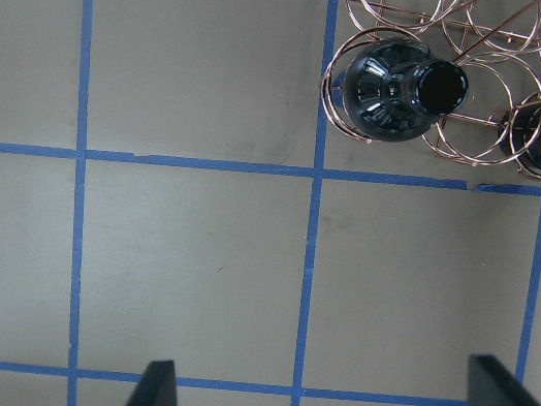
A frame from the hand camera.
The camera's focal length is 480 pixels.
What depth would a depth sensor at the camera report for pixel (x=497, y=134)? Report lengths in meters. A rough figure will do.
0.48m.
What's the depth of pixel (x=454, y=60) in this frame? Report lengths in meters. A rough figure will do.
0.43m.
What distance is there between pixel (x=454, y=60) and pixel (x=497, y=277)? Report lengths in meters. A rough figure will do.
0.23m.
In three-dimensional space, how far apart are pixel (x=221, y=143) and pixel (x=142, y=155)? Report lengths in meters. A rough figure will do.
0.08m.
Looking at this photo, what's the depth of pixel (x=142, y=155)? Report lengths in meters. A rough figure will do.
0.49m.
